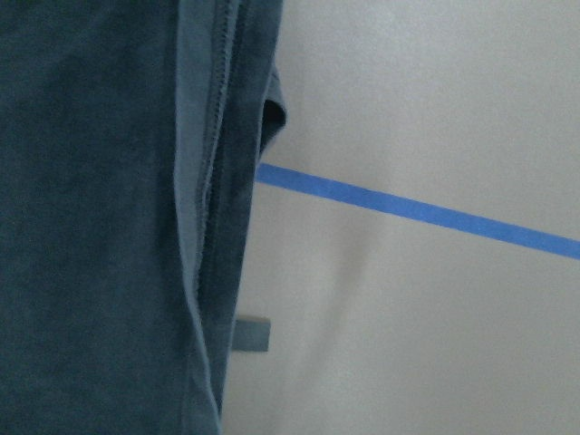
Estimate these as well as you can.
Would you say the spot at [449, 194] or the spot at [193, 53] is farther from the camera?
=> the spot at [449, 194]
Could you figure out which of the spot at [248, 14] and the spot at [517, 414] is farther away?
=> the spot at [517, 414]
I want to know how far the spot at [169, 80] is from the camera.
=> around 19.2 cm
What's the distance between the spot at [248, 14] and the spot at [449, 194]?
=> around 13.4 cm
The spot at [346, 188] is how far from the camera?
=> around 21.3 cm
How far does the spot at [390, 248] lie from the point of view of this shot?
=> around 21.8 cm
